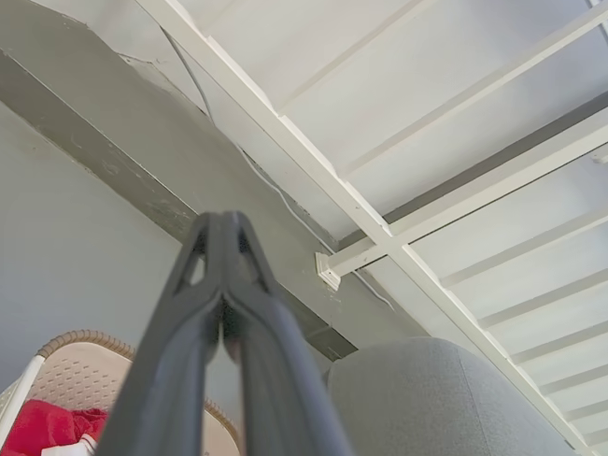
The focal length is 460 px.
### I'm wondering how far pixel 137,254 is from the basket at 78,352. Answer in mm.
~305 millimeters

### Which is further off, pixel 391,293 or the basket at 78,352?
Pixel 391,293 is the farther one.

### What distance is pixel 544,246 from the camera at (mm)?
I'd estimate 1042 millimeters.

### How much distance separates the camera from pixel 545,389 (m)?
Approximately 1.398 meters.

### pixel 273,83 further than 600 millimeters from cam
Yes

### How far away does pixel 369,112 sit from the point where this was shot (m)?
It's 1.050 meters away.

